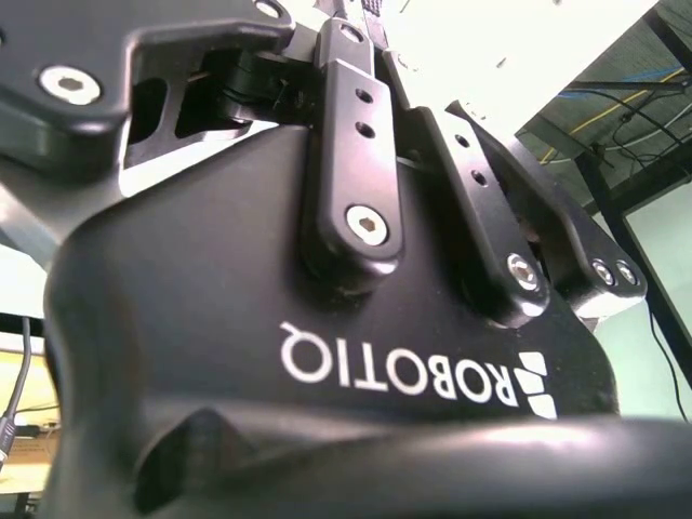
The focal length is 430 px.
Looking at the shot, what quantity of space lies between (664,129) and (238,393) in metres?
1.572

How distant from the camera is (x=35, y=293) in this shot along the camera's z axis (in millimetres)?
429

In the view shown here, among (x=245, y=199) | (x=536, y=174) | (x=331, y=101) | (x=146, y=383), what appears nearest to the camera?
(x=146, y=383)

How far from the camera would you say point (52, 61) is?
0.066 metres

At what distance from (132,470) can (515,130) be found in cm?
25.8

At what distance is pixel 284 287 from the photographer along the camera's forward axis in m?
0.068

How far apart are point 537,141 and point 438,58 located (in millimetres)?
1211

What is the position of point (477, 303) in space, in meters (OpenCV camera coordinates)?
(0.027, 0.009, 0.085)

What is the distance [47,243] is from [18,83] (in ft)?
0.080

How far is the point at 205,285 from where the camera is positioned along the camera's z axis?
0.062 m

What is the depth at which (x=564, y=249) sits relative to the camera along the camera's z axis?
0.364ft

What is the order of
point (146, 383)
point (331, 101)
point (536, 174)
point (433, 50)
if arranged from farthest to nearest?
point (433, 50)
point (536, 174)
point (331, 101)
point (146, 383)

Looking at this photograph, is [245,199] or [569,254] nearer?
[245,199]

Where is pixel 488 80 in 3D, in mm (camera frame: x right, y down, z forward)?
(79, -97, 234)

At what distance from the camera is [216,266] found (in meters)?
0.065

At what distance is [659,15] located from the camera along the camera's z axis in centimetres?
95.2

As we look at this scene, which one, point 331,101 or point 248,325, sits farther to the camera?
point 331,101

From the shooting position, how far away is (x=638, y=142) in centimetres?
130.6

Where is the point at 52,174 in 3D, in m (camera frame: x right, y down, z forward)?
(-0.049, -0.014, 0.071)

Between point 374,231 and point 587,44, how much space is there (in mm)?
209

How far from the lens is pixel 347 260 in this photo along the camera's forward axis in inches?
2.72

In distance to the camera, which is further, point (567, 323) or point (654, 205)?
point (654, 205)
